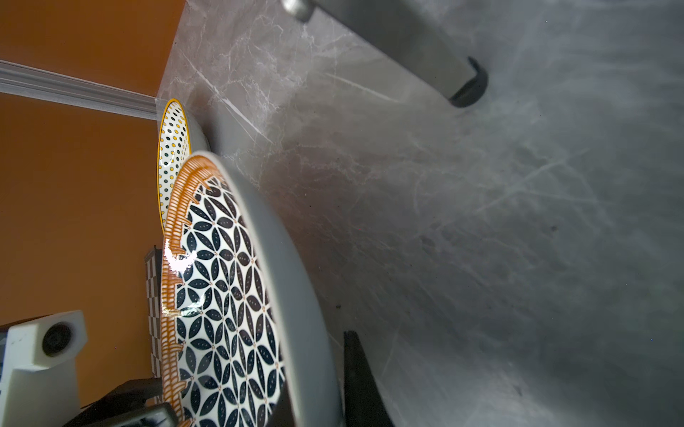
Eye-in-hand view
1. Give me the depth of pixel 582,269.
8.0 cm.
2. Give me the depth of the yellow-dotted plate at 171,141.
37.7 cm.
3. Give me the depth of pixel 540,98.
8.6 cm.
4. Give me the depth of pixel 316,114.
17.4 cm.
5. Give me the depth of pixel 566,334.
8.3 cm.
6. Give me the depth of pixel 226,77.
28.5 cm.
